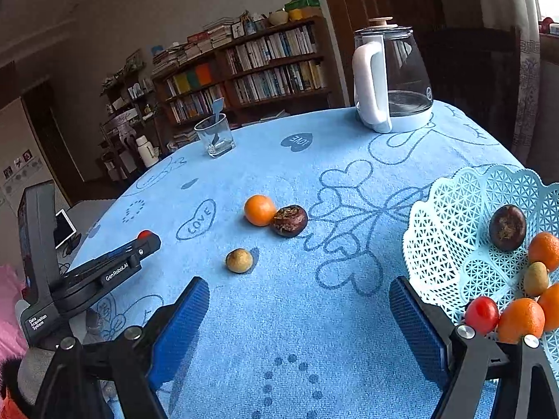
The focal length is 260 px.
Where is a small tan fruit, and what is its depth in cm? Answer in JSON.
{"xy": [238, 261], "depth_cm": 24.8}
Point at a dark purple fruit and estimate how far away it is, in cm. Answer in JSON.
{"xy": [507, 225], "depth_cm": 17.4}
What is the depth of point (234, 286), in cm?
24.3
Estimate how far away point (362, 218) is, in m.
0.270
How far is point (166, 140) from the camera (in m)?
2.194
